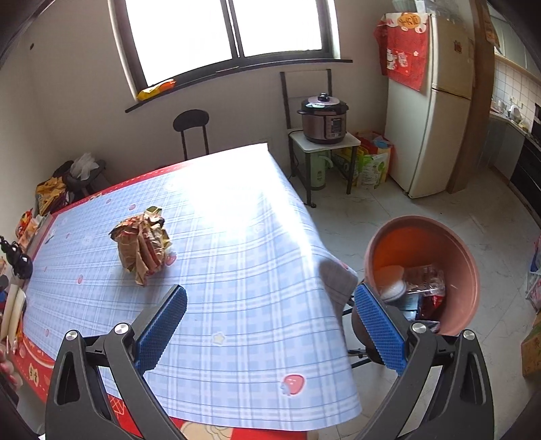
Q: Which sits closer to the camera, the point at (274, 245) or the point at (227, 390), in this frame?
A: point at (227, 390)
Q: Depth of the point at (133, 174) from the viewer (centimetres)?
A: 130
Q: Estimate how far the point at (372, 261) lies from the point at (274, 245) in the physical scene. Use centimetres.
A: 17
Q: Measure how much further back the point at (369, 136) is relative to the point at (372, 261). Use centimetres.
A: 113
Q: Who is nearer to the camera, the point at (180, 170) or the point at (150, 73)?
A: point at (180, 170)
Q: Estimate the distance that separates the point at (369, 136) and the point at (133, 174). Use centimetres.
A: 188
